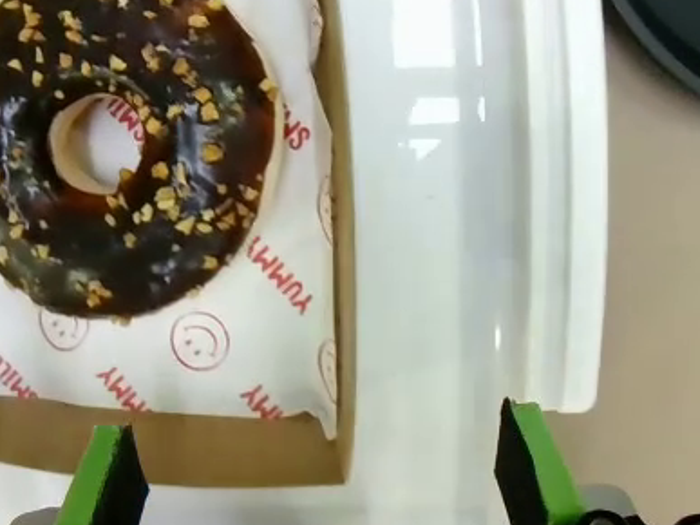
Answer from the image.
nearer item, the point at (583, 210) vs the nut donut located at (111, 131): the point at (583, 210)
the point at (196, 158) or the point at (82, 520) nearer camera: the point at (82, 520)
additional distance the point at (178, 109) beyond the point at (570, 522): 1.4 inches
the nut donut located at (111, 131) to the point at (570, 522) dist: 6.0 inches
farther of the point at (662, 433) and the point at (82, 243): the point at (662, 433)
